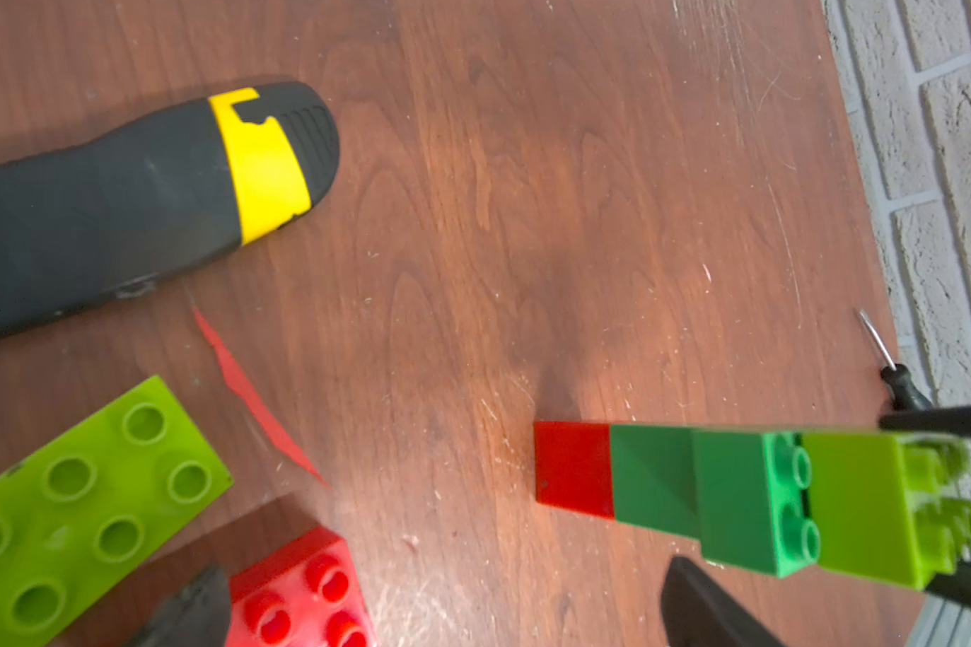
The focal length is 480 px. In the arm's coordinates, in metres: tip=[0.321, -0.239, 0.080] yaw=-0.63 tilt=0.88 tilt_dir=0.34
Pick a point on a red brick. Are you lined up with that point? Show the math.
Red brick: at (295, 610)
Where the gripper would land if lowered straight down: (331, 519)
Offset right in the picture ≈ -0.016 m
Offset up in the picture ≈ -0.017 m
Picture right, in the arm's axes = (cos(yaw), sin(yaw)) = (cos(-0.63), sin(-0.63)) = (0.808, -0.589)
Picture up, in the arm's axes = (-sin(yaw), cos(yaw)) = (0.589, 0.808)
Move = offset right × picture right + offset up × picture up = -0.016 × (0.808, -0.589) + (-0.017) × (0.589, 0.808) = (-0.023, -0.004) m
New position = tip + move = (0.321, -0.239) + (-0.023, -0.004) = (0.298, -0.243) m
Length of the move = √((-0.023)² + (-0.004)²) = 0.023 m
Lined up (within 0.02 m)? 0.023 ≥ 0.02, so no
